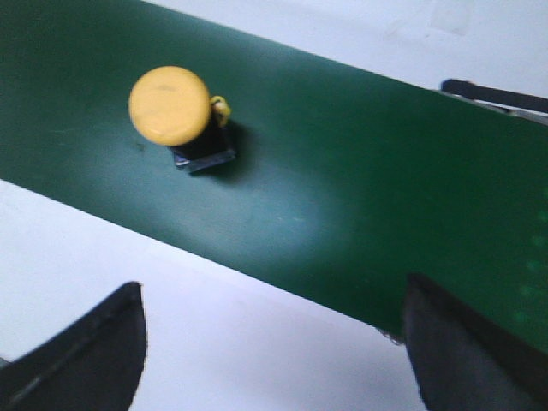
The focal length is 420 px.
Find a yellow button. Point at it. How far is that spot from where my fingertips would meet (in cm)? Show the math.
Where the fingertips would meet: at (282, 311), depth ≈ 11.7 cm
Yellow button: at (169, 107), depth ≈ 18.5 cm
Forward = object depth - fingertip depth = 18.5 - 11.7 = 6.8 cm
Right of the fingertips ≈ -4.7 cm
Down from the fingertips ≈ -7.1 cm
Distance = √(forward² + right² + down²) = √(6.8² + (-4.7)² + (-7.1)²) = 10.9 cm
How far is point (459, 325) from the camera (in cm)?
8.5
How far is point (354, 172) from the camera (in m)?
0.26
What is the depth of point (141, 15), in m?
0.29
